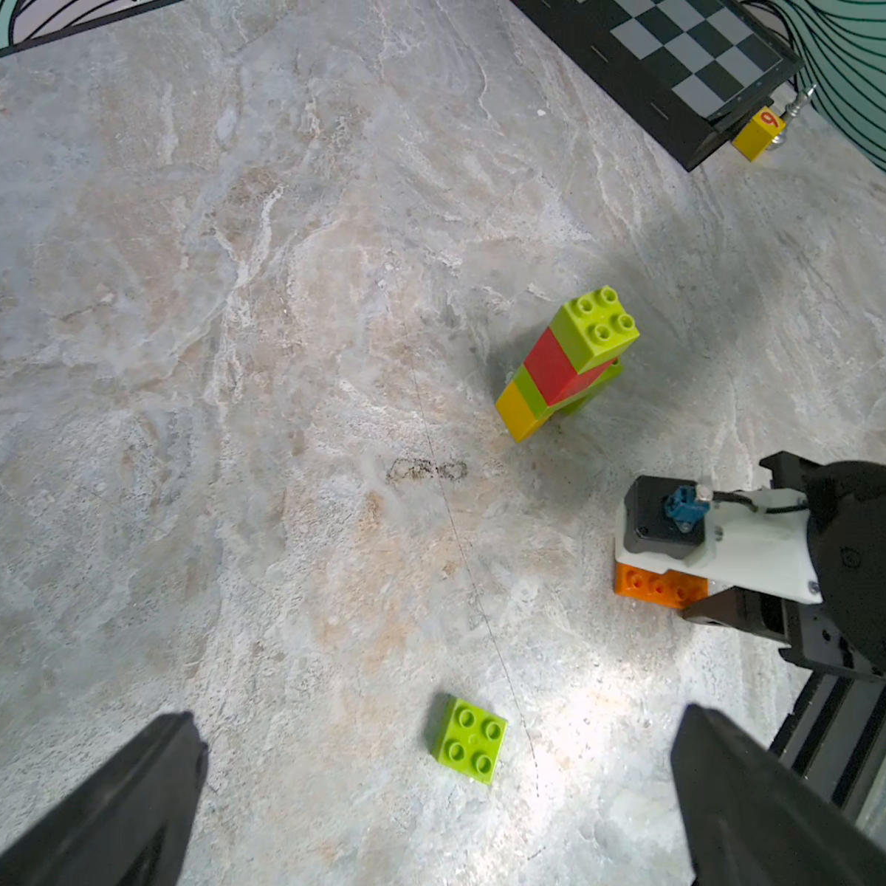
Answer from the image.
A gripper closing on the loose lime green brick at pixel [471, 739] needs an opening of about four centimetres.
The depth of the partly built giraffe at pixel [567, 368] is twenty-eight centimetres.
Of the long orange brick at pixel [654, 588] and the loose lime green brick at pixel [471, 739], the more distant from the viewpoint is the long orange brick.
